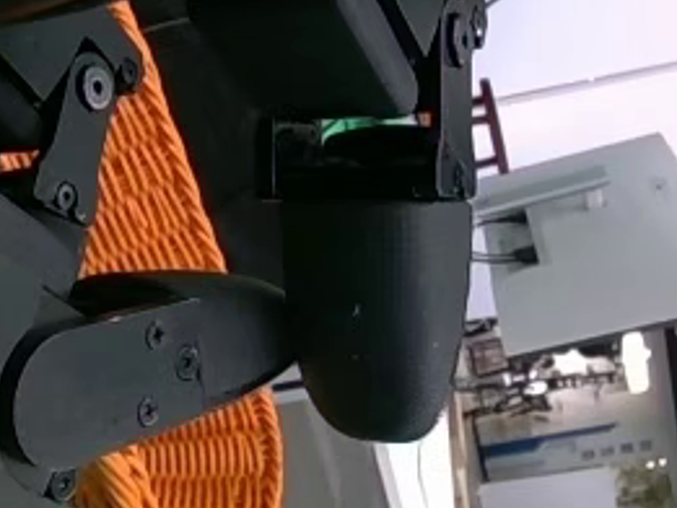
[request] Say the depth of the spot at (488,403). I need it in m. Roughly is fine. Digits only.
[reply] 5.6
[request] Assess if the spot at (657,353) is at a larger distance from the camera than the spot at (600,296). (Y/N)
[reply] Y
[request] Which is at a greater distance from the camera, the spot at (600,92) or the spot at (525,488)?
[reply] spot at (525,488)
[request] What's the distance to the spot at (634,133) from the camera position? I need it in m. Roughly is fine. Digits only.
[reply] 2.2
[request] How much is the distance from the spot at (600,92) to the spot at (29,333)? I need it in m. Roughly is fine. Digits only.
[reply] 2.1
